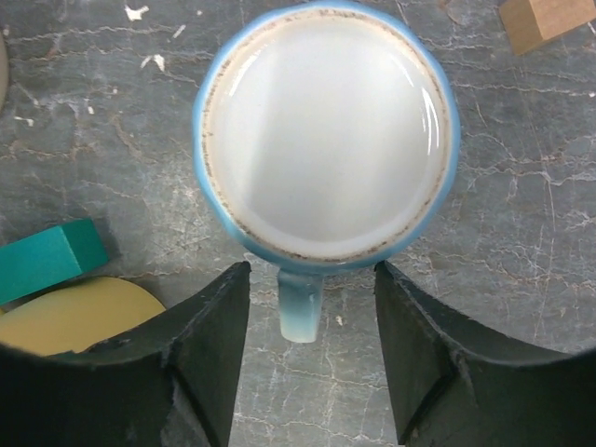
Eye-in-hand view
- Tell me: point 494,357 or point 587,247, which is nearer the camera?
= point 494,357
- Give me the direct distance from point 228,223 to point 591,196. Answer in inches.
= 7.4
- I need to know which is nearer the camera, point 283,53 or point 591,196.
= point 283,53
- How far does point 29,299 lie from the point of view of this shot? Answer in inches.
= 8.0
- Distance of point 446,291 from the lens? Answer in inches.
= 8.1
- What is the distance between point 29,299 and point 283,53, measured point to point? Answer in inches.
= 7.1
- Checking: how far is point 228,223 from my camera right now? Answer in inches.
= 4.7
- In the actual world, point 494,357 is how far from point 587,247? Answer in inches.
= 7.2
